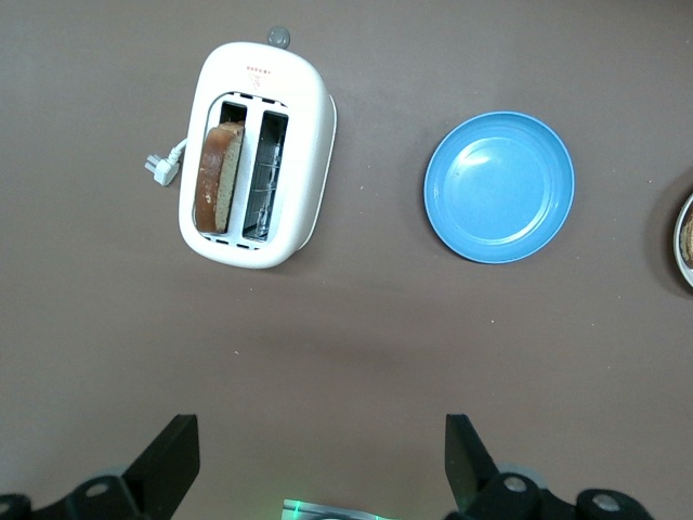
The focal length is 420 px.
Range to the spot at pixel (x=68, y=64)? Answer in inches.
21.7
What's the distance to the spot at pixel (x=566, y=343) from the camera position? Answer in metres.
0.612
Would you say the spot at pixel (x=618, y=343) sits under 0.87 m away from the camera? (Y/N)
Y
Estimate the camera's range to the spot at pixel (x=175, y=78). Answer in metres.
0.553
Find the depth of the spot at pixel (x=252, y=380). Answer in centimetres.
63.2
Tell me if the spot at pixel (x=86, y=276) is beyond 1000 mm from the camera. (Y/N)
N
